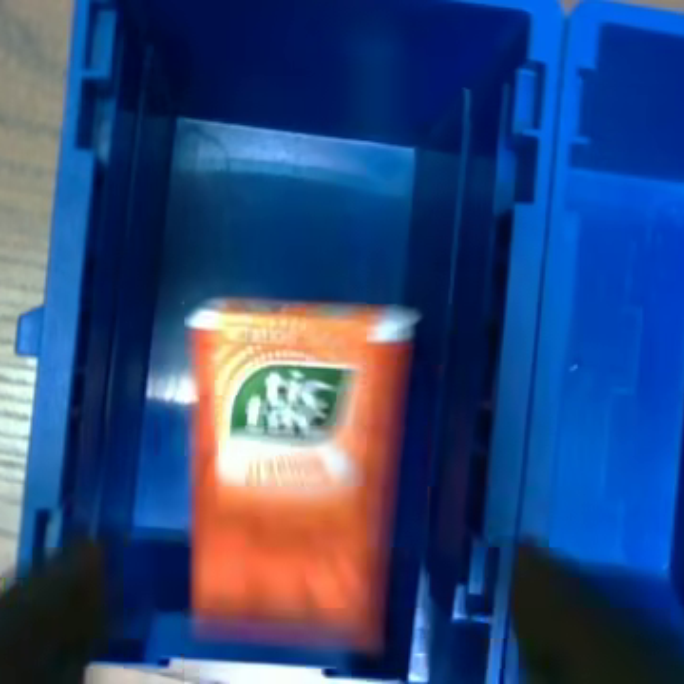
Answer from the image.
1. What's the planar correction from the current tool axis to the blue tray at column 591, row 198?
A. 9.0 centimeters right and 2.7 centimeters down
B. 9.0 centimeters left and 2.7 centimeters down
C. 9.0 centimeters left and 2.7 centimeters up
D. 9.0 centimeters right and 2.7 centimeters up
D
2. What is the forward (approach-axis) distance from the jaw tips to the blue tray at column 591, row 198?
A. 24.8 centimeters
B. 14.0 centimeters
B
